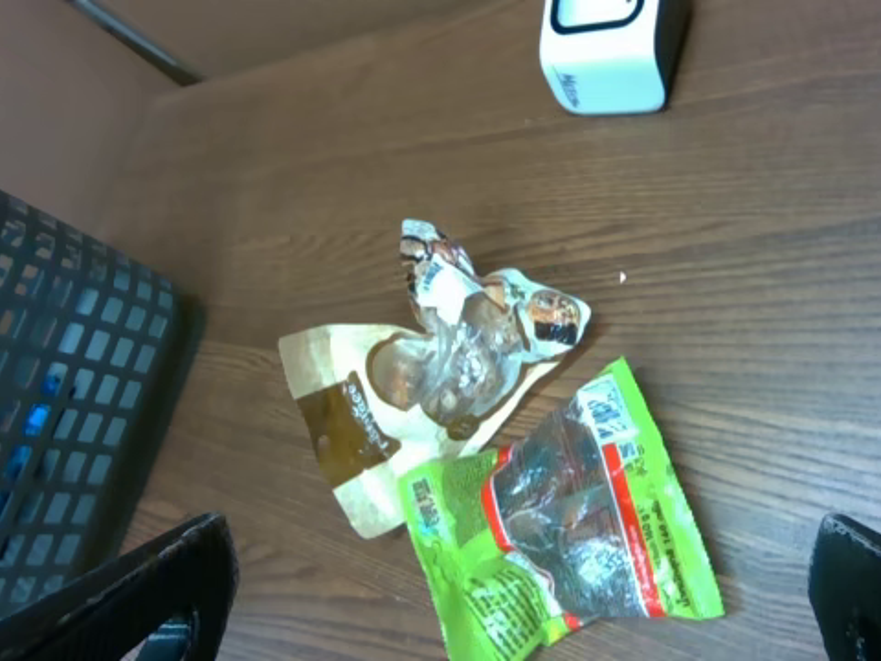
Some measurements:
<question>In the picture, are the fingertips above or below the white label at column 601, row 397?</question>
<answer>Below.</answer>
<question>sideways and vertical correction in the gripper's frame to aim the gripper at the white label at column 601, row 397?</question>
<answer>Right 4.6 centimetres, then down 11.2 centimetres.</answer>
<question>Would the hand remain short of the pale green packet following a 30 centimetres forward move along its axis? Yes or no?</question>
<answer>No.</answer>
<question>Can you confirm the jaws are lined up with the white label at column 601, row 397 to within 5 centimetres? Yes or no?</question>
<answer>No.</answer>
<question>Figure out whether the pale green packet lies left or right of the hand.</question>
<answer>Right.</answer>
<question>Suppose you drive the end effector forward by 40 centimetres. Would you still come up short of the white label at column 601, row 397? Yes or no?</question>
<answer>No.</answer>
